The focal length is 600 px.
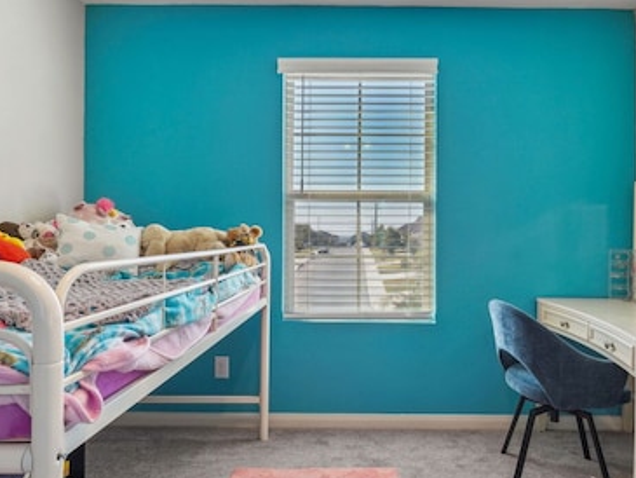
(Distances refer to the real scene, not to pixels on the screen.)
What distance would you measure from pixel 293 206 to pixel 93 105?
3.82 ft

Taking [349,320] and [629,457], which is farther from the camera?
[349,320]

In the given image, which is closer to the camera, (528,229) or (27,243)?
(27,243)

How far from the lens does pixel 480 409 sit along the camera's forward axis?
3.08 m

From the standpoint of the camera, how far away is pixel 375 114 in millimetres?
3114

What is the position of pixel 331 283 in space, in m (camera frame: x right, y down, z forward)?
(0.08, 0.23, 3.17)

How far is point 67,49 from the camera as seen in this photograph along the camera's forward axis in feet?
9.96

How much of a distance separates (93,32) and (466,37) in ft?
6.35

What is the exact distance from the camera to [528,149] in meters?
3.04

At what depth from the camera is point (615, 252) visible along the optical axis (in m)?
3.01

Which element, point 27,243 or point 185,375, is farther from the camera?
point 185,375

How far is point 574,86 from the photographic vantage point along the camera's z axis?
3.02 metres

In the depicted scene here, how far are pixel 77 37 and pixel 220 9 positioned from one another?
73 cm

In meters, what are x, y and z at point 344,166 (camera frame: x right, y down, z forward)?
(0.14, -0.38, 3.15)

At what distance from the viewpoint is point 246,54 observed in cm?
314

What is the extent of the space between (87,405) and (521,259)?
2.42 meters

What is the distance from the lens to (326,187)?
10.4 ft

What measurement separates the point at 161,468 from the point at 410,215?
65.6 inches

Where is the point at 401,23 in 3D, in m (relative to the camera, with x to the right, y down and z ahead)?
(0.44, -1.11, 3.08)

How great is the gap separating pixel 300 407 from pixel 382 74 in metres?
1.77

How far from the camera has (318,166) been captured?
3.16 m
